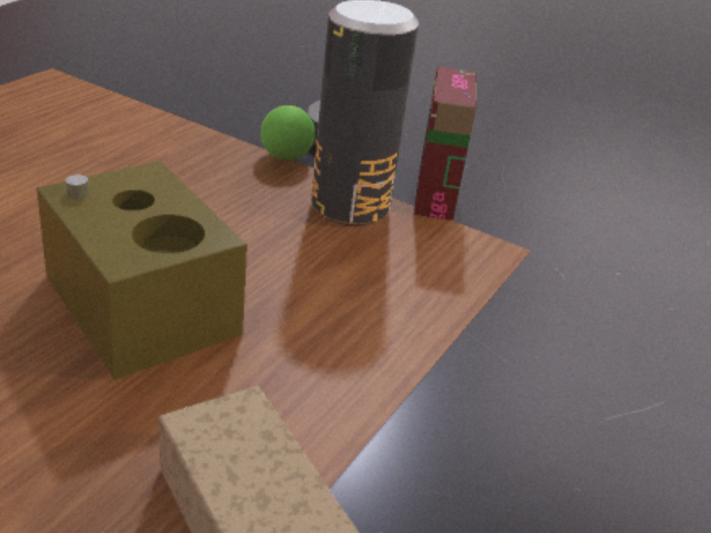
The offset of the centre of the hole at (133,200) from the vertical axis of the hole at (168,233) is 3.7 cm.
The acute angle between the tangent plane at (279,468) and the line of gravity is 90°.
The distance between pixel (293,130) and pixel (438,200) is 11.4 cm.
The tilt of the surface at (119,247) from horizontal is 0°.
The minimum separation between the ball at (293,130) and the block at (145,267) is 12.6 cm.
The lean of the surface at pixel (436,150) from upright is 0°.
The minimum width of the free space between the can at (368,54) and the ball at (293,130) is 3.5 cm.
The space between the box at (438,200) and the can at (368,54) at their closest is 1.6 cm.
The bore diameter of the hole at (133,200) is 2.2 cm.
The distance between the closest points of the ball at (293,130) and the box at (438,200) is 7.9 cm.
